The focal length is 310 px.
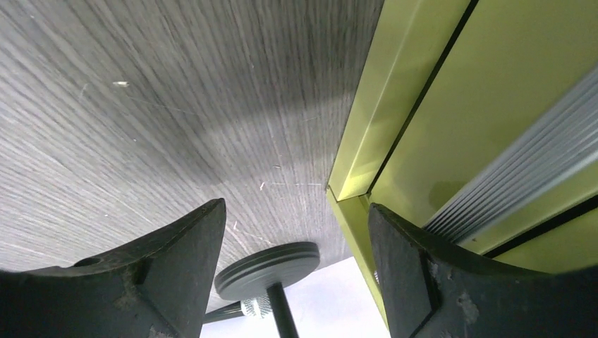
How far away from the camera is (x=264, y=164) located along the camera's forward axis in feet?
0.520

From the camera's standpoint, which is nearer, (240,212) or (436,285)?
(436,285)

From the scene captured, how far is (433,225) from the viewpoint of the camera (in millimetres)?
113

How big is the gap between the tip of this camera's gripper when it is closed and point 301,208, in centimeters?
7.6

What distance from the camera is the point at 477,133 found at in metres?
0.096

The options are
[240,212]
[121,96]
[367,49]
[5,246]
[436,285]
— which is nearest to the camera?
[436,285]

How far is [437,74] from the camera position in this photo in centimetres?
10.8

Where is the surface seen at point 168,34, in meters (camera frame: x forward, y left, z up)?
(0.086, 0.038, 0.039)

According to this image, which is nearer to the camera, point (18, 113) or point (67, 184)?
point (18, 113)

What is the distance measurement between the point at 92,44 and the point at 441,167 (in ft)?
0.395

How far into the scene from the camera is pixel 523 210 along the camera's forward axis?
8.2cm

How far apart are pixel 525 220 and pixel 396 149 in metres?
0.067

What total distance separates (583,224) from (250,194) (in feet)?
0.475

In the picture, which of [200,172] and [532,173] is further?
[200,172]

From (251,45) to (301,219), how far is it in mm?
165

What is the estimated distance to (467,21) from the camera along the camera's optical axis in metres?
0.092

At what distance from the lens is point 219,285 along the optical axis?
283 mm

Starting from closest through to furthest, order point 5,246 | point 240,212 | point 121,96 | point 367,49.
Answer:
point 121,96 → point 367,49 → point 5,246 → point 240,212

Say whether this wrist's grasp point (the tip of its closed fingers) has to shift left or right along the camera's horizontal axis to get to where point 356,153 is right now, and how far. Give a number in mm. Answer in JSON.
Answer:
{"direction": "right", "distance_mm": 31}

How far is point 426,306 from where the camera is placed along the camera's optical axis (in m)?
0.079

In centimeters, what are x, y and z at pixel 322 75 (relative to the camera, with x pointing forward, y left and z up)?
(12.1, -0.9, 3.7)

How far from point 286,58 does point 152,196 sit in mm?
94

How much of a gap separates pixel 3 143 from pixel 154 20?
2.57 inches

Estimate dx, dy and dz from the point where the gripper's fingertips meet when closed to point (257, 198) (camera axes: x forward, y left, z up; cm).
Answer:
(3.8, 2.3, -0.1)

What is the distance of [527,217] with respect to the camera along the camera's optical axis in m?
0.082

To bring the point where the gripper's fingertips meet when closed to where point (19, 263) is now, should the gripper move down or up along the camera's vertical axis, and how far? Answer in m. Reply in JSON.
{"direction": "down", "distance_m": 0.031}

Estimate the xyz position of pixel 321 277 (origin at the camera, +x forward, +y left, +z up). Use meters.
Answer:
(0.450, -0.030, -0.158)
